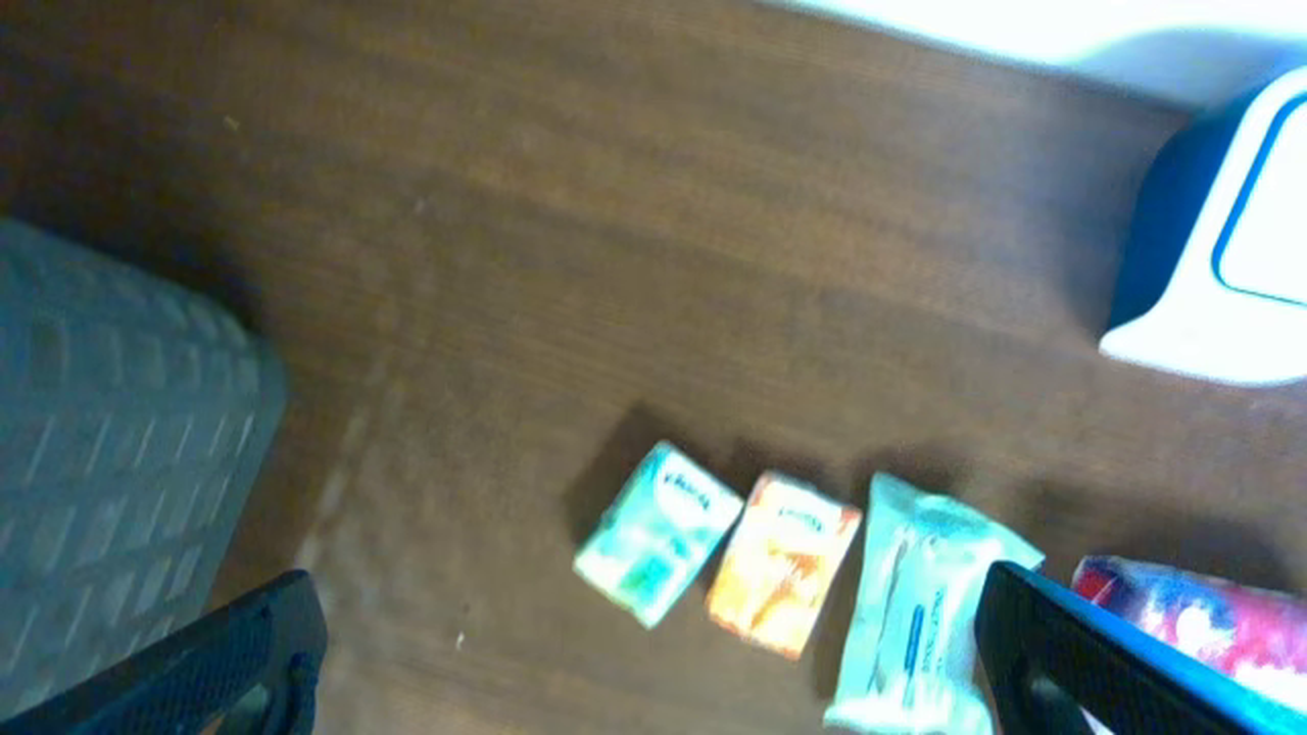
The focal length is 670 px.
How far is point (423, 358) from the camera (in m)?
0.372
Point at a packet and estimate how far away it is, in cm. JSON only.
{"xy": [797, 529], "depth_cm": 33.0}
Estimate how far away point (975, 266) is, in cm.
36.0
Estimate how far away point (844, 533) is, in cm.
32.8
